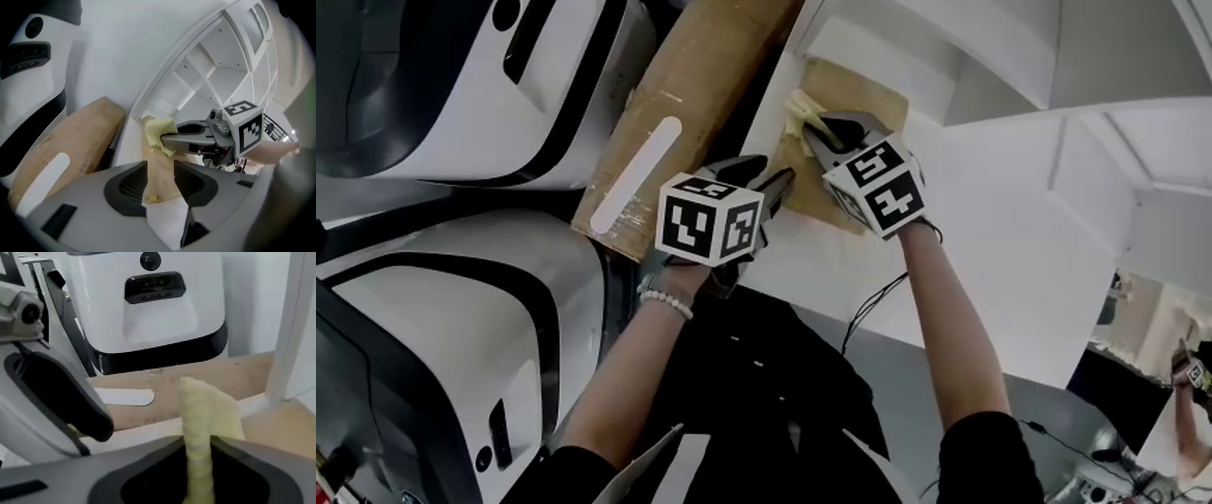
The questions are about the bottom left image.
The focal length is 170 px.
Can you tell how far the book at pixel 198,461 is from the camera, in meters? 0.091 m
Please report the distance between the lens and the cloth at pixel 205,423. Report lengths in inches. 3.9 in
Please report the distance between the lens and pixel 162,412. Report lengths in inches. 12.6 in
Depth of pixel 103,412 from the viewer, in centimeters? 14.4 cm
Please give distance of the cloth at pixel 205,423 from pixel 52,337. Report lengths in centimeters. 79.9 cm
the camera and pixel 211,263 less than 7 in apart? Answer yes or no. no
